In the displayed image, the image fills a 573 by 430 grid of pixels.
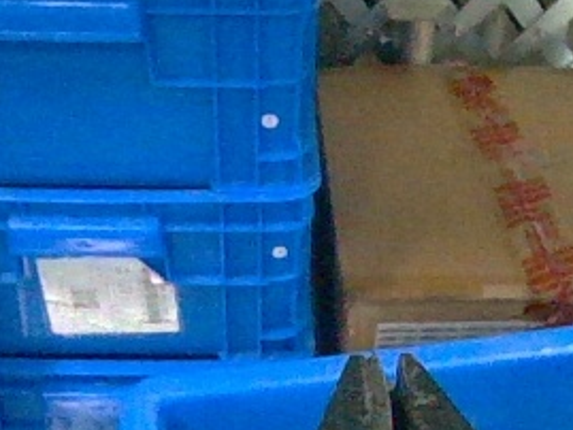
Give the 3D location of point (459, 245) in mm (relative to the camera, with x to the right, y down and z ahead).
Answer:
(156, 28, 781)

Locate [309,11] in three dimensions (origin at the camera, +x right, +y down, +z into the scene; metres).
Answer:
(0.014, -0.125, 0.527)

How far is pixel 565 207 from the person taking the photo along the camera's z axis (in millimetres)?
840

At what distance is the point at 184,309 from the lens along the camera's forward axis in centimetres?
64.7

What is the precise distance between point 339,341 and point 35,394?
0.259 meters

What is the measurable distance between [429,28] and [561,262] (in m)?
0.418

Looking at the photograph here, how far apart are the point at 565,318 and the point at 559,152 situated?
249 mm

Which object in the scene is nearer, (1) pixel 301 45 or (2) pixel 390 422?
(2) pixel 390 422

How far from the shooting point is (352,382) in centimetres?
9.4

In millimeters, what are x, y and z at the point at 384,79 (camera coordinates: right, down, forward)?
(120, -166, 1048)

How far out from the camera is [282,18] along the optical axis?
52.7cm

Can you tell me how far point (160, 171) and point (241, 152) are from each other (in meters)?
0.056

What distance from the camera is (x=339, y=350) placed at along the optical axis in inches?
30.14

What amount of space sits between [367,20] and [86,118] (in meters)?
0.606

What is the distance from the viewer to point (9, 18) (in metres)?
0.509

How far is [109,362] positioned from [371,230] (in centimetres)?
26.9

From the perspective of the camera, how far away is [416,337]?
2.437 feet

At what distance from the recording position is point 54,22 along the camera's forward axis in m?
0.511

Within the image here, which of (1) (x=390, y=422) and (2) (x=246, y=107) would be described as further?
(2) (x=246, y=107)

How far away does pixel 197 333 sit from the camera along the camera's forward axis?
66.2cm
